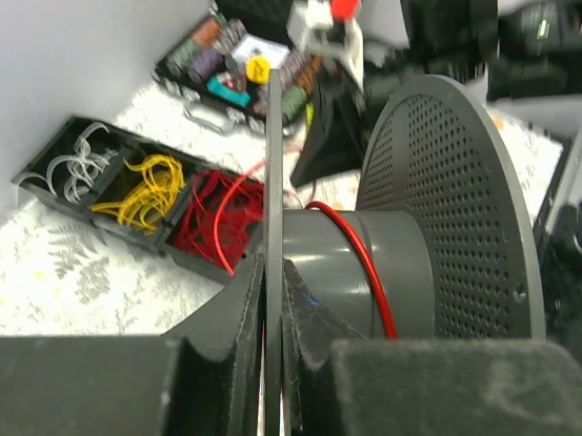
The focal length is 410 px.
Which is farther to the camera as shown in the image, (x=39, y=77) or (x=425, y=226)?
(x=39, y=77)

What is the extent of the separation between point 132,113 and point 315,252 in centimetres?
68.7

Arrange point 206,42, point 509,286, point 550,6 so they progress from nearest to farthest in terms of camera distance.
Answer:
point 509,286 → point 550,6 → point 206,42

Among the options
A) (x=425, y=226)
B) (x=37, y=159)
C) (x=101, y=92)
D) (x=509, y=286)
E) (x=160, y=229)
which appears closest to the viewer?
(x=509, y=286)

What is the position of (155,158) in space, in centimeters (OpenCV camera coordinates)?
(-21.8, -9.6, 65.4)

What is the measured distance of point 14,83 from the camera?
1.786ft

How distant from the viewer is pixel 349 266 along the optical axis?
0.161 m

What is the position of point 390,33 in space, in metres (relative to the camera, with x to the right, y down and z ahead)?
(0.198, -0.367, 0.821)

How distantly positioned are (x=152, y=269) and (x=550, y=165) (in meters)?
0.695

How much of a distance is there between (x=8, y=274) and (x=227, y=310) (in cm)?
64.1

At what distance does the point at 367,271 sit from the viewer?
0.520 ft

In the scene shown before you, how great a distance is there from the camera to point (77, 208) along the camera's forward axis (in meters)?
0.559

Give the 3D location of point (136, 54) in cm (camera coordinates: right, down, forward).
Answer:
(-27.6, -29.3, 72.3)

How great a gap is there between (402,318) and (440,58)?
0.282 m

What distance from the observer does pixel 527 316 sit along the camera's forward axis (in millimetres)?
105

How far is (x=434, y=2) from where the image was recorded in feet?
1.019

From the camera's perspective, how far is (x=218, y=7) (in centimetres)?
83.8

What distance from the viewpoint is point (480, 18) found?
0.323 m

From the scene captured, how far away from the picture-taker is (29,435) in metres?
0.028

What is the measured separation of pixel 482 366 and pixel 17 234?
0.733m

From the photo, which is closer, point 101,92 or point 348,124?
point 348,124

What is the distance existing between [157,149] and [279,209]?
0.596 metres
